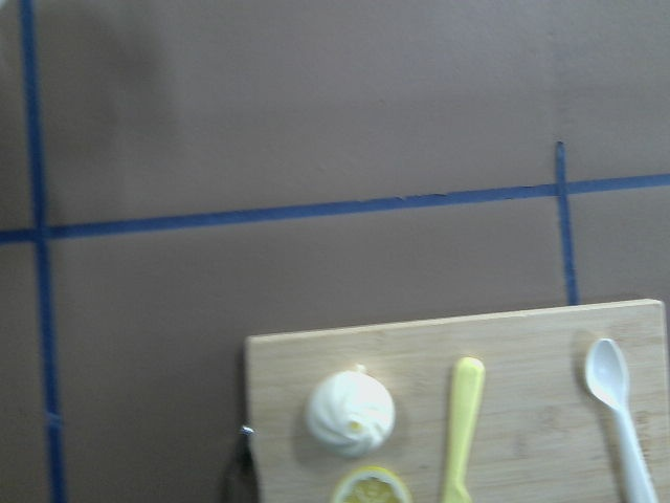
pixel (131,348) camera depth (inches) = 14
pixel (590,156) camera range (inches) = 16
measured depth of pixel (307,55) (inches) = 15
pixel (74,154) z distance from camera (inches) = 14
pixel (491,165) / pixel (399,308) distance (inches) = 5
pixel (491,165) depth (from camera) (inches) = 16
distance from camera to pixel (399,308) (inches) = 15
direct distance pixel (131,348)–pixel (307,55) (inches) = 10
